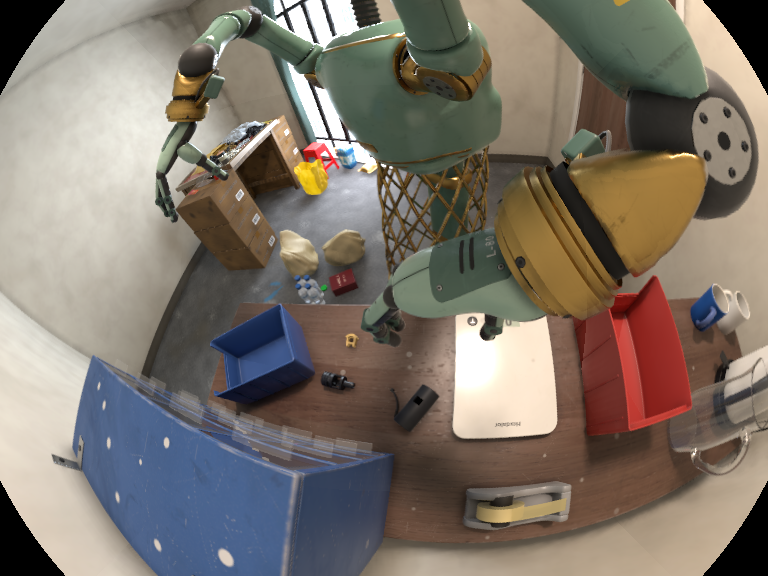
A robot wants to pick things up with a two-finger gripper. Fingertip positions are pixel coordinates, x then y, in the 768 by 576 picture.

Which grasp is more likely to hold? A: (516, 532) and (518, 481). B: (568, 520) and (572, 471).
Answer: A

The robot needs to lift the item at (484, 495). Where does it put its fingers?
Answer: [[515, 531], [521, 484]]

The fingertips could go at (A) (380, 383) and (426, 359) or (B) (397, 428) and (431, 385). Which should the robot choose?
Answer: B

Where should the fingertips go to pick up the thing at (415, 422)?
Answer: [[391, 417], [443, 397]]

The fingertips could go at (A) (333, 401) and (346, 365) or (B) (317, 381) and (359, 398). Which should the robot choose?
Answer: A

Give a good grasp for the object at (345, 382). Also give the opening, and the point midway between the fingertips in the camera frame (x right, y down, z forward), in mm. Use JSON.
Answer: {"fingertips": [[337, 396], [343, 371]], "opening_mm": 46, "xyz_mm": [-76, 165, 423]}

